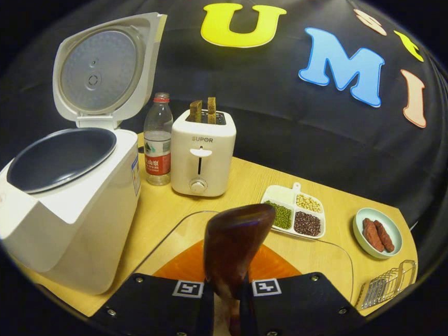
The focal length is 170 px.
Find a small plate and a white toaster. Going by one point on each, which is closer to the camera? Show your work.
Small plate: at (361, 215), depth: about 33.3 cm
White toaster: at (202, 140), depth: about 28.5 cm
Depths: 28.5 < 33.3
Answer: white toaster
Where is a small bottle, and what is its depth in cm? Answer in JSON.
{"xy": [159, 121], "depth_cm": 29.0}
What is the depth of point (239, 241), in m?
0.063
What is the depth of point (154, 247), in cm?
23.9
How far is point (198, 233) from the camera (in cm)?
28.3
